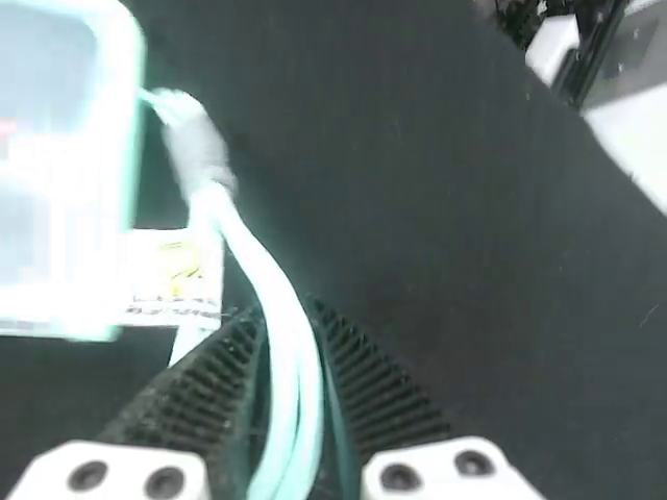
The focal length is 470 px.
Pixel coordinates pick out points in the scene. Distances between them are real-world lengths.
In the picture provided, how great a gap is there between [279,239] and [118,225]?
0.063 metres

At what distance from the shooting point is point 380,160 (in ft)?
0.709

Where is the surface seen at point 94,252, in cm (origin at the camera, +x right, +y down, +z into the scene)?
(-7.9, 0.3, 16.1)

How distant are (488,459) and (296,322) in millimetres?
56

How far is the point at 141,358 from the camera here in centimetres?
17.2

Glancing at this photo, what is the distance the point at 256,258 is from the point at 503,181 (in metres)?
0.154

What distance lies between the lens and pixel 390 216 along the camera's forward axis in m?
0.217

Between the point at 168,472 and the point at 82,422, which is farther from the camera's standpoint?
the point at 82,422

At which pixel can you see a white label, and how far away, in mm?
[172,275], 165 mm

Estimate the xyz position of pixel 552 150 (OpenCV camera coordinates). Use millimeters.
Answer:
(119, -49, 250)

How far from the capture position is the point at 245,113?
0.196m

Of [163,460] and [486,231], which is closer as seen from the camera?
[163,460]

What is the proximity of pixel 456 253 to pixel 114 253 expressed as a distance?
15.0cm

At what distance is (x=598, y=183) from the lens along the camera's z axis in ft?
0.848

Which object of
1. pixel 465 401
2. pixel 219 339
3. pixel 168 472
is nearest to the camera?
pixel 168 472

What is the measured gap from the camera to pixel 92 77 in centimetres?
16.8

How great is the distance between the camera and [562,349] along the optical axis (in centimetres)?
24.6

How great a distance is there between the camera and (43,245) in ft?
0.529
